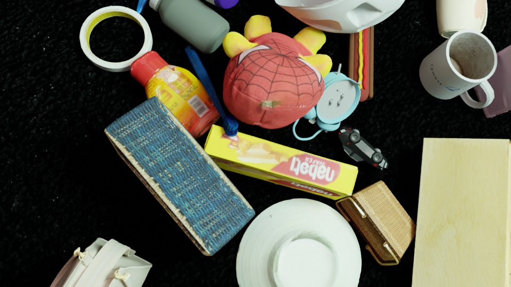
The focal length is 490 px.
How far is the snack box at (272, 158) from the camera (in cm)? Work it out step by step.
Opposite edges: (205, 142), (354, 187)
Actual span: about 21.2 cm
Apparent span = sqrt((354 - 205)^2 + (187 - 142)^2) = 156 px
Depth = focal length * actual span / apparent span = 490 * 21.2 / 156 = 66.6 cm
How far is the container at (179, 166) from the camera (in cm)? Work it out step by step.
Opposite edges: (127, 112), (233, 237)
Actual span: about 20.4 cm
Apparent span = sqrt((233 - 127)^2 + (237 - 112)^2) = 164 px
Depth = focal length * actual span / apparent span = 490 * 20.4 / 164 = 61.0 cm
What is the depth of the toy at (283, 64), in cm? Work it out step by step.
Opposite edges: (268, 16), (268, 129)
Actual span: about 15.0 cm
Apparent span = 129 - 16 = 113 px
Depth = focal length * actual span / apparent span = 490 * 15.0 / 113 = 65.0 cm
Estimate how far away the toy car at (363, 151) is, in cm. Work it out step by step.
Opposite edges: (341, 128), (386, 168)
Actual span: about 9.0 cm
Apparent span = sqrt((386 - 341)^2 + (168 - 128)^2) = 60 px
Depth = focal length * actual span / apparent span = 490 * 9.0 / 60 = 73.5 cm
